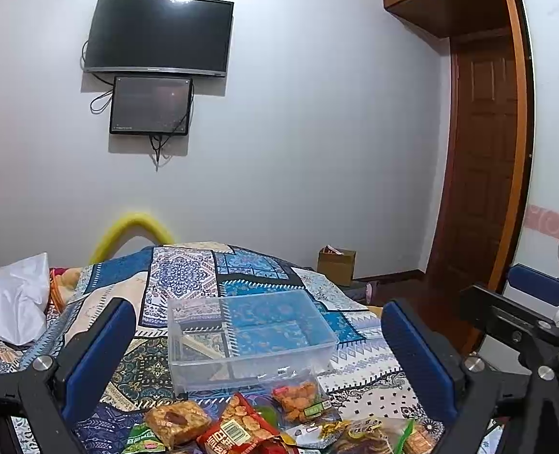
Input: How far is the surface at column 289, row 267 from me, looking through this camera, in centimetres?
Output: 87.9 centimetres
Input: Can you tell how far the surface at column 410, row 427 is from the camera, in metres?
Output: 0.265 metres
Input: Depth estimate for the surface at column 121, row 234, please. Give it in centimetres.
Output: 138.6 centimetres
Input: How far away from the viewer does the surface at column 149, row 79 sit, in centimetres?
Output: 118.0 centimetres
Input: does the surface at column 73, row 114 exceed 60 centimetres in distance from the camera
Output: yes
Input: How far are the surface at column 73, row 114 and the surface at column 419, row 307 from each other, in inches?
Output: 95.6 inches
